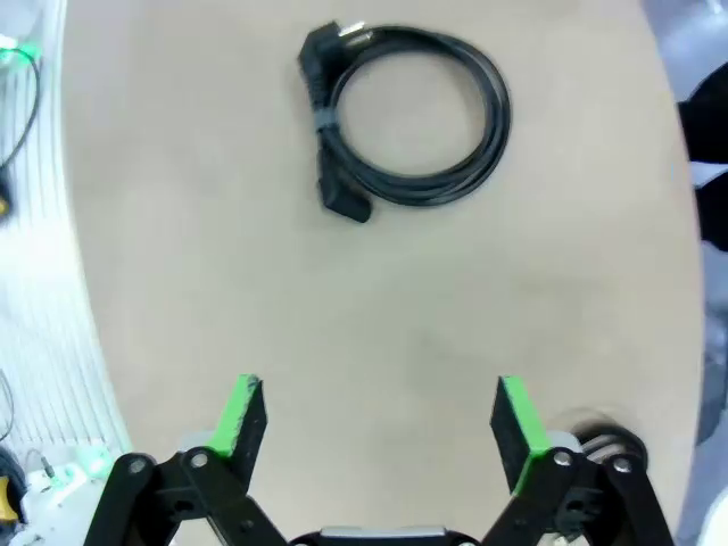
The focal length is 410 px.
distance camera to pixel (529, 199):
12.3 inches
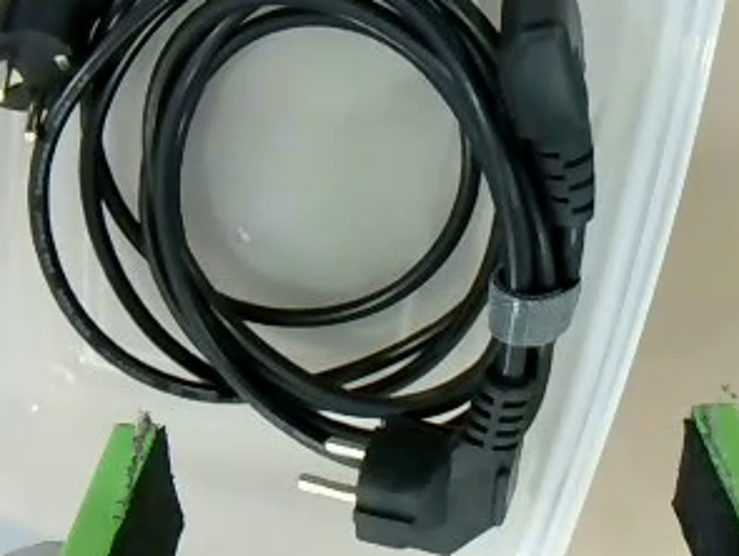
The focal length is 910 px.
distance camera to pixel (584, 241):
7.5 inches
